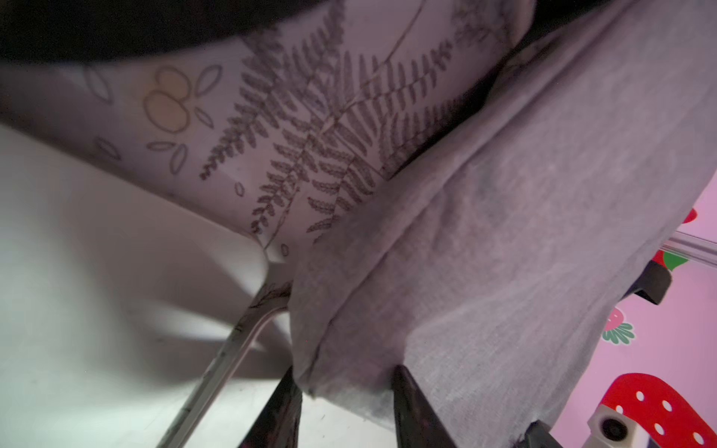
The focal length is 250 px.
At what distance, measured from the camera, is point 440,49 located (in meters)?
0.085

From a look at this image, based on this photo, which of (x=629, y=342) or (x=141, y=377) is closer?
(x=141, y=377)

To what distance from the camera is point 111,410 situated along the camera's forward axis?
0.249 feet

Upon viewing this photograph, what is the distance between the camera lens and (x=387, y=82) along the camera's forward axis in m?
0.081

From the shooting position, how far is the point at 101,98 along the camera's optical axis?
0.166 feet

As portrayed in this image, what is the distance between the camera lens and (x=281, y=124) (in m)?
0.070

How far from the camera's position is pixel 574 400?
0.538 meters

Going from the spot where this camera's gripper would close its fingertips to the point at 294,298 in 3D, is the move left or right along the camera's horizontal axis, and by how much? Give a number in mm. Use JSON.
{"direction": "left", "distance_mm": 20}

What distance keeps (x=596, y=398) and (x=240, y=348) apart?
0.756 meters

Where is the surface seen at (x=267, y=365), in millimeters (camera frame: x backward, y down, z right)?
(-106, 53, -35)

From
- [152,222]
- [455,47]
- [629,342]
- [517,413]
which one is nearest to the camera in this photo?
[152,222]

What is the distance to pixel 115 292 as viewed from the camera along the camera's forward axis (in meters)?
0.066

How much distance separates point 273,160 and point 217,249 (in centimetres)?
3.0

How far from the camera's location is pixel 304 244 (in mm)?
91

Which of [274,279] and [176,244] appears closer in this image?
[176,244]

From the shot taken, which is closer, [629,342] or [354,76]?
[354,76]

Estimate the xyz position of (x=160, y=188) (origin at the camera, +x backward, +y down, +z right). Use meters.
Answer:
(-0.062, -0.010, -0.047)

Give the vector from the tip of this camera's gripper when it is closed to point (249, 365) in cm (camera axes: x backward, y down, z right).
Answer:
(-0.6, 0.0, -4.0)

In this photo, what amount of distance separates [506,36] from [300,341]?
128 millimetres

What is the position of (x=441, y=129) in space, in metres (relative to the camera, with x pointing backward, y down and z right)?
(-0.098, -0.038, 0.036)

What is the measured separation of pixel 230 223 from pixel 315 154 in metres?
0.032

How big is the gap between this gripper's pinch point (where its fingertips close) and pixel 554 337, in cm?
15.9

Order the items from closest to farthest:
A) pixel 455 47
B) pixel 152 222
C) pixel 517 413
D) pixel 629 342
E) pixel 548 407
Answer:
pixel 152 222 → pixel 455 47 → pixel 517 413 → pixel 548 407 → pixel 629 342

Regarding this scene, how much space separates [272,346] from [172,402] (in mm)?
37

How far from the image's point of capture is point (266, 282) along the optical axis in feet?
0.295

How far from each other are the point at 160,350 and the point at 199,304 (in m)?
0.018

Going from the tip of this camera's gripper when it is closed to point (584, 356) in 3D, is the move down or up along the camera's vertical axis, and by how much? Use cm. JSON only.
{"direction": "down", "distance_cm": 5.7}
